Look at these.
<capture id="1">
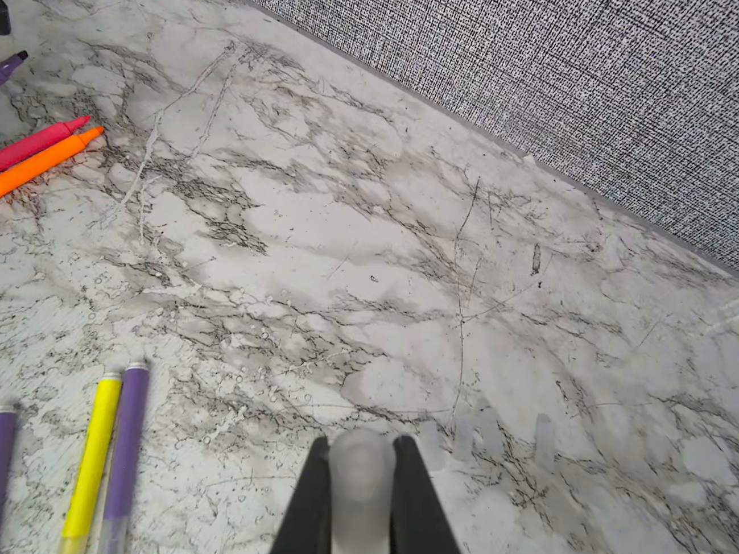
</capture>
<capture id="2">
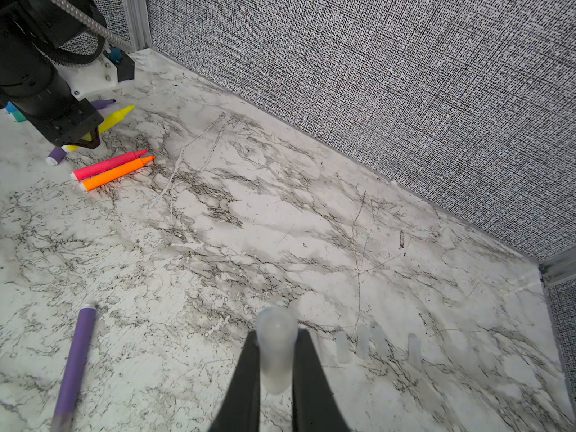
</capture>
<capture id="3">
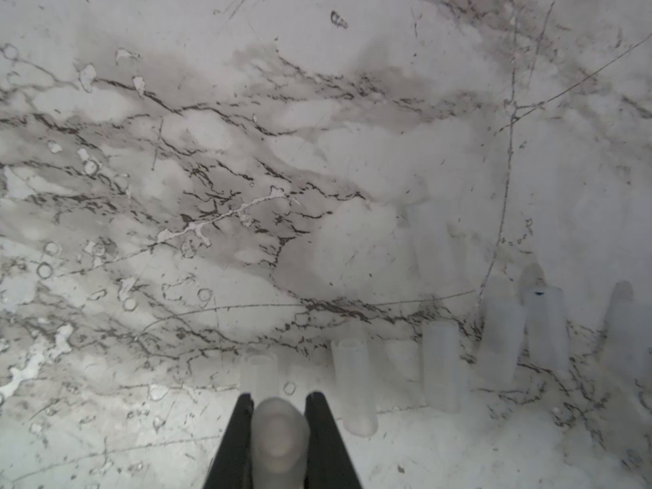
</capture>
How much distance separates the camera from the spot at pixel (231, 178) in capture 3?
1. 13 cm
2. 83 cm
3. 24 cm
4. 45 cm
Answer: 1.
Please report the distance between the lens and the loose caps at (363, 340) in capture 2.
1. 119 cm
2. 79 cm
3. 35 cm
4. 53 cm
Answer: 3.
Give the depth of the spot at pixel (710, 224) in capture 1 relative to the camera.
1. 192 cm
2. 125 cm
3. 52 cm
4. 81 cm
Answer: 3.
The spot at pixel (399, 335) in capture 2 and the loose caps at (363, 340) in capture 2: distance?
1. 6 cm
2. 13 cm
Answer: 1.
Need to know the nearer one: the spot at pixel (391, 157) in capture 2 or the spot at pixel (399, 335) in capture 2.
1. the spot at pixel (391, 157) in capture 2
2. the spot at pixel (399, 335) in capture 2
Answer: 2.
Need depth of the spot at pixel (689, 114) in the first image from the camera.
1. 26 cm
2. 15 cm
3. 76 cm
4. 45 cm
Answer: 4.
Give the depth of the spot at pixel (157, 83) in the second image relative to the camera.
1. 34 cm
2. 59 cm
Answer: 2.
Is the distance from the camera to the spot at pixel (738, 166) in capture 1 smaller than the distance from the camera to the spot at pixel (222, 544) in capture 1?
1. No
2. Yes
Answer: 1.
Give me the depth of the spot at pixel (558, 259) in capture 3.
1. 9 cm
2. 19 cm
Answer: 2.
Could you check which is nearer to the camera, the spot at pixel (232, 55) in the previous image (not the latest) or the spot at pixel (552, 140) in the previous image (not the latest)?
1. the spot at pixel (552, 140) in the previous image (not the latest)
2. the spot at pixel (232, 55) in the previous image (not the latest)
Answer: 1.
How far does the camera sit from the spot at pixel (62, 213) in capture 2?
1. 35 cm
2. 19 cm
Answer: 1.
